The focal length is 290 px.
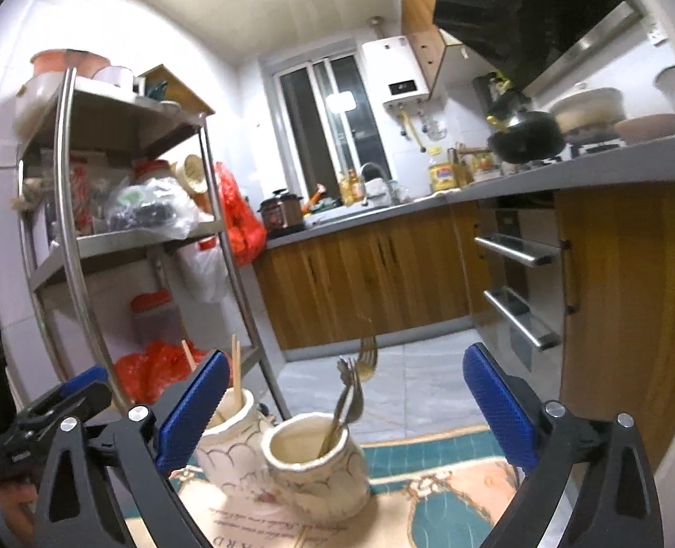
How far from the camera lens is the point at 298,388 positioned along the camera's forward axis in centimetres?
149.1

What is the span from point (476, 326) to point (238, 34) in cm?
266.9

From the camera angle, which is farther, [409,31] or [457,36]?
[409,31]

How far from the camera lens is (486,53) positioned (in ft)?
3.077

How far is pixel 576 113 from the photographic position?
1.456ft

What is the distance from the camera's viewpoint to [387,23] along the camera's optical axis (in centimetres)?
166.7

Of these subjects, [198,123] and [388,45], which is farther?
[388,45]

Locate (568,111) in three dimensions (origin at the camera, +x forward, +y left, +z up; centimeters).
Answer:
(46.4, -56.8, 40.2)

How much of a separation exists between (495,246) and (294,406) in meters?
1.150

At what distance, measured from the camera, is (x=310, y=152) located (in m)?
2.209

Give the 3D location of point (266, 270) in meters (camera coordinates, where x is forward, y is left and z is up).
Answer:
(1.740, 0.432, 0.018)

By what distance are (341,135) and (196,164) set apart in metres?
1.287

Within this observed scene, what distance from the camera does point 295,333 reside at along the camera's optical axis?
1799mm

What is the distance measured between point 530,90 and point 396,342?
1.579 m

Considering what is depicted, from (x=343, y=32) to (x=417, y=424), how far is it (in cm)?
271.7

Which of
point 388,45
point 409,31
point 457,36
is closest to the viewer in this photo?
point 457,36

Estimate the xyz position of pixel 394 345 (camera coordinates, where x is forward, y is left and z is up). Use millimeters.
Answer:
(1687, -340, -427)

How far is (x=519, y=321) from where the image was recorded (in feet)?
2.416

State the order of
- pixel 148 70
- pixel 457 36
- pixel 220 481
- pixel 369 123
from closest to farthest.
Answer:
pixel 220 481 < pixel 148 70 < pixel 457 36 < pixel 369 123

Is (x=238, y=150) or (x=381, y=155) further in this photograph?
(x=381, y=155)

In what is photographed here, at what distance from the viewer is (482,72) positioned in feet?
4.329

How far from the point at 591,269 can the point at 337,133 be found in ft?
7.065

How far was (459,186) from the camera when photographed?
1.727 m
